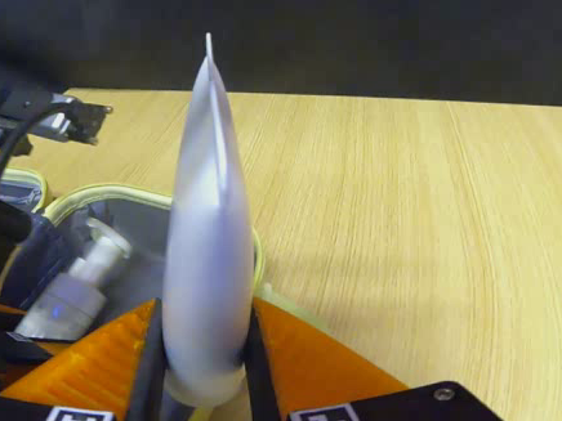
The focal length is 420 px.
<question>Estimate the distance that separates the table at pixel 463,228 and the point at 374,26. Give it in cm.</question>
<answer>~28.9 centimetres.</answer>
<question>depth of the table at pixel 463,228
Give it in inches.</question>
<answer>~15.8 inches.</answer>
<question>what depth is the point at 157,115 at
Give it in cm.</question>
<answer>~56.8 centimetres.</answer>
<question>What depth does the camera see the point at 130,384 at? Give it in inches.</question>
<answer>~3.9 inches.</answer>
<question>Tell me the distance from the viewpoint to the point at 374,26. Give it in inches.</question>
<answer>~17.9 inches.</answer>
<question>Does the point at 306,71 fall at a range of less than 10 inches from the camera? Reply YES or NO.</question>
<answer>NO.</answer>
